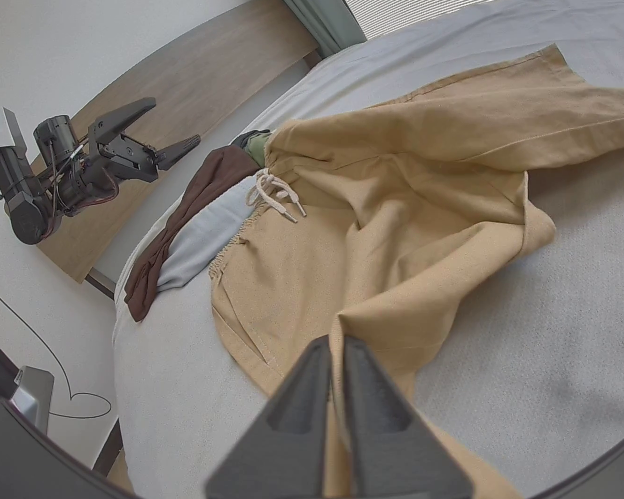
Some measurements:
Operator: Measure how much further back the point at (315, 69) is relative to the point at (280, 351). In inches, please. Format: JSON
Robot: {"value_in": 30}
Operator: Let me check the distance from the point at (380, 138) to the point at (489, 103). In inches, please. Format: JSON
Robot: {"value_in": 4}
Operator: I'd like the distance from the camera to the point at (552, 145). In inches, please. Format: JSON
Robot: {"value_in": 3}
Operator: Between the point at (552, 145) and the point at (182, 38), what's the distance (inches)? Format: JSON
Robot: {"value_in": 46}
